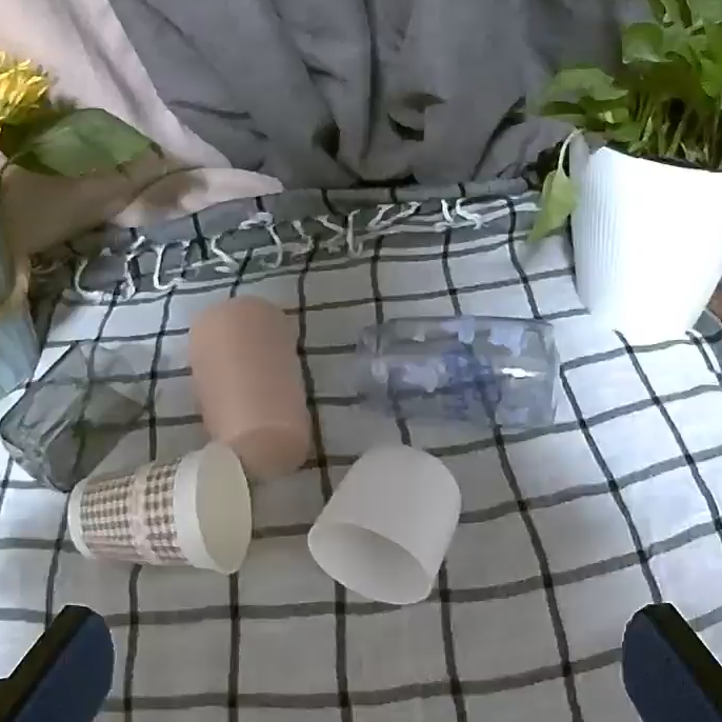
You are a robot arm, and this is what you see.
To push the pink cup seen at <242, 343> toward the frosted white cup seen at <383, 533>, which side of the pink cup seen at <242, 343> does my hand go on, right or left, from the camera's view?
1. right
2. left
2. left
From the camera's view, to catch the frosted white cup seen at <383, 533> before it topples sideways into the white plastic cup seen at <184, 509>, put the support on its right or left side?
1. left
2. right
1. left
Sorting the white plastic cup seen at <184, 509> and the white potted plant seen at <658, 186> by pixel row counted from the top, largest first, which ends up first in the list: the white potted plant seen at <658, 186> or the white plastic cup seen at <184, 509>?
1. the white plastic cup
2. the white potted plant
1. the white plastic cup
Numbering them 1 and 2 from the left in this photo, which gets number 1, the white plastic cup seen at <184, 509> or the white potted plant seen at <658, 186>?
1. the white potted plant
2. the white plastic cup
2. the white plastic cup
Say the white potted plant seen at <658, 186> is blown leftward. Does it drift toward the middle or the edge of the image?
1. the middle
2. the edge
1. the middle
